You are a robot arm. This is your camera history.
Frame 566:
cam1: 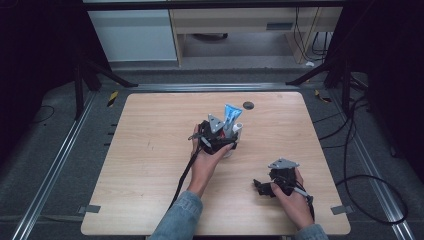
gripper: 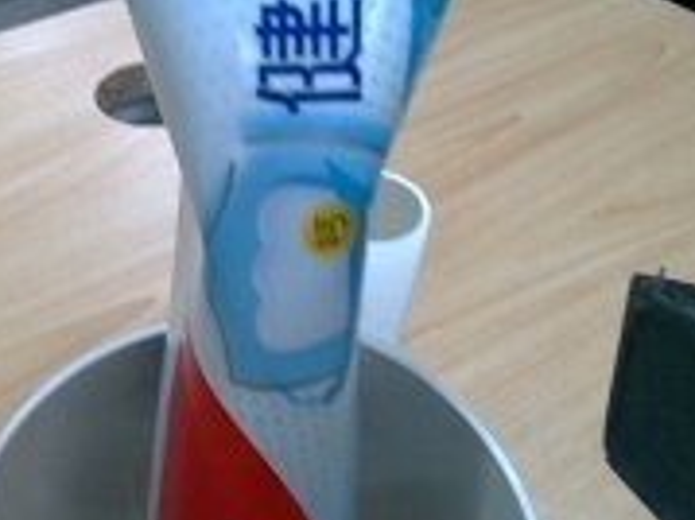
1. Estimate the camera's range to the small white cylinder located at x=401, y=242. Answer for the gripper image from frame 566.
0.151 meters
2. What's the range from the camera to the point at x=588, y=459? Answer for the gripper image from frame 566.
0.243 meters
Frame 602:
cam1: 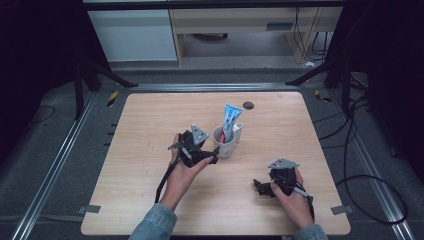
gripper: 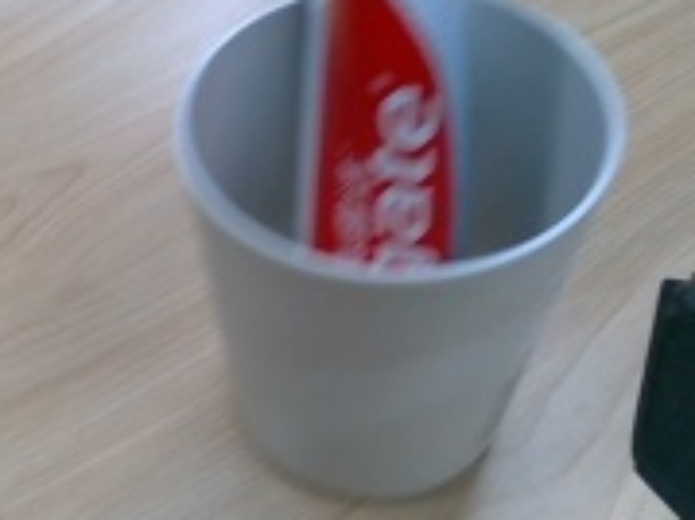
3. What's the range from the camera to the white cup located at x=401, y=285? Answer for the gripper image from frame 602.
0.140 meters
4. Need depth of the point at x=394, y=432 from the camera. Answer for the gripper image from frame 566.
0.136 meters
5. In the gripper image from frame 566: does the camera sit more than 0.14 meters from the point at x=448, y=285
yes
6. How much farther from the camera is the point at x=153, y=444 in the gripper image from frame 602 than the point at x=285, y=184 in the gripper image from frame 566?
0.136 meters
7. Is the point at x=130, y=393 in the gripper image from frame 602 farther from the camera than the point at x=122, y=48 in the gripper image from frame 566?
no
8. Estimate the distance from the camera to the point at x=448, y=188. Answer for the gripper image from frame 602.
0.157 meters
